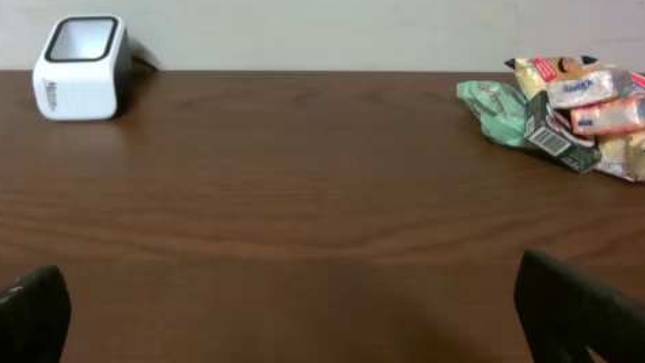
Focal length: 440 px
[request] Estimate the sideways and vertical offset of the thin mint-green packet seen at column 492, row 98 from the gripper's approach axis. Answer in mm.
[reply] It's 224 millimetres right and 86 millimetres down in the gripper's frame.
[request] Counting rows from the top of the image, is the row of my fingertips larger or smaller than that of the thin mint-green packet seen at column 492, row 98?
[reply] The row number is larger for the fingertips.
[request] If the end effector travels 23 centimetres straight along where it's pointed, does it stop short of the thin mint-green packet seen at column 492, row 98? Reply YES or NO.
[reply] YES
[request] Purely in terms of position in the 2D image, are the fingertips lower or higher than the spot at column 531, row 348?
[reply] In the 2D image, the fingertips appear higher than the spot at column 531, row 348.
